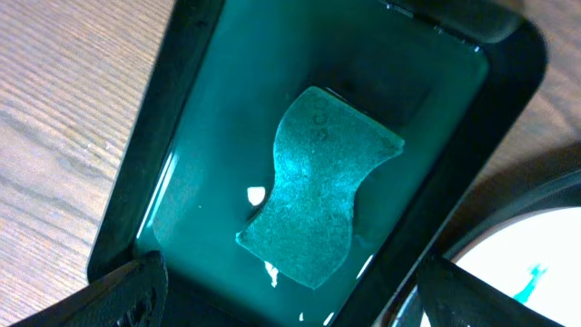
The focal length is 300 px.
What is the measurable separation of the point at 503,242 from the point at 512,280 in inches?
1.46

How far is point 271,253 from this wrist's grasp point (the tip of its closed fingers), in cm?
10.6

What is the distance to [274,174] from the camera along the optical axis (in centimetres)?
21.2

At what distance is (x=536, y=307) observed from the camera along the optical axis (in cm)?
20.5

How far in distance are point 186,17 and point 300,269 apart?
170mm

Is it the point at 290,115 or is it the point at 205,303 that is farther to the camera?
the point at 205,303

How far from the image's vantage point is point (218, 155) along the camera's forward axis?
215mm

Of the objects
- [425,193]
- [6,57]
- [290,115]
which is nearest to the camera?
[290,115]

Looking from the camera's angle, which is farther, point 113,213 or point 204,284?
point 204,284

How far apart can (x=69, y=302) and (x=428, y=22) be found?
0.210m

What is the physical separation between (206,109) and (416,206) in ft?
0.527

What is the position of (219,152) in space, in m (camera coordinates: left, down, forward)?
(0.053, -0.009, 0.214)

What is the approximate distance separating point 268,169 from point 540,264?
19.6cm

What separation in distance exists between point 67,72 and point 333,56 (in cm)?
19.5

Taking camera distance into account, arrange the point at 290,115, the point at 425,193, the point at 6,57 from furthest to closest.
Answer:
the point at 6,57 → the point at 425,193 → the point at 290,115

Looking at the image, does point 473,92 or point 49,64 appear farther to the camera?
point 49,64

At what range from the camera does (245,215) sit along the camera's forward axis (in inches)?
8.76

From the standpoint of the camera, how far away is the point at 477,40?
6.80 inches

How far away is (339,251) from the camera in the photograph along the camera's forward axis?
0.193 m

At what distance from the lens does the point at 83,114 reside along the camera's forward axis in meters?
0.222

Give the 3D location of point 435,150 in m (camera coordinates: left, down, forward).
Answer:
(-0.095, -0.009, 0.196)

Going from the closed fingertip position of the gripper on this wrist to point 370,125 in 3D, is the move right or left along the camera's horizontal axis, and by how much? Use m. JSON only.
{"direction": "right", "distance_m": 0.046}

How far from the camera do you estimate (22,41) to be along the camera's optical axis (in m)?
0.216

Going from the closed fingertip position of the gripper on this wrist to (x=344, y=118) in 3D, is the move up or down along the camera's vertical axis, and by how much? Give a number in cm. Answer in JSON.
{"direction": "up", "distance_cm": 6.0}

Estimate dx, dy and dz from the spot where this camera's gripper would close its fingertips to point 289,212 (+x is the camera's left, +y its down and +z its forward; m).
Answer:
(0.001, -0.003, 0.094)

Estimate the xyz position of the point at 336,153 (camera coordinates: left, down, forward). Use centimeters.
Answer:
(-2.6, -0.6, 17.6)

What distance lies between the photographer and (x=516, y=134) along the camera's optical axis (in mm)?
190
